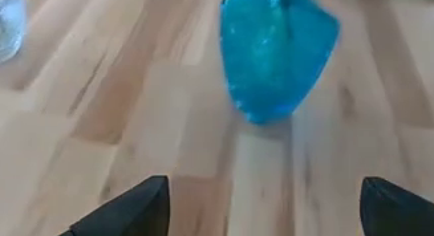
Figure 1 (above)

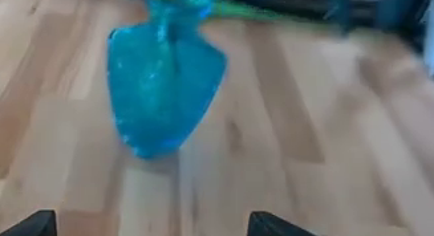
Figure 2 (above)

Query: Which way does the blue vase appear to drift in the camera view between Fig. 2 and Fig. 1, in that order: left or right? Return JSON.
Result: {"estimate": "right"}
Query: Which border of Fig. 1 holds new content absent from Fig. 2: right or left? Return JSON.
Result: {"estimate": "left"}
